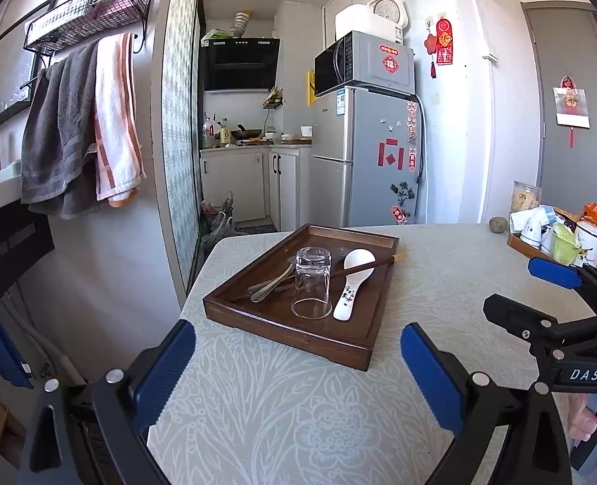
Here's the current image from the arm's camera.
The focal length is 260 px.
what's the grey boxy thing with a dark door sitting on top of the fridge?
It's a microwave oven.

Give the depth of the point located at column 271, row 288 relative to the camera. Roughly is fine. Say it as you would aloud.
twenty-nine centimetres

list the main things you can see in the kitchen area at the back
fridge, microwave, range hood, white cabinets, pan

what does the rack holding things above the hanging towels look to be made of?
It looks like black metal wire.

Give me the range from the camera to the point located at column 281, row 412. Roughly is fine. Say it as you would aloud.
sixteen centimetres

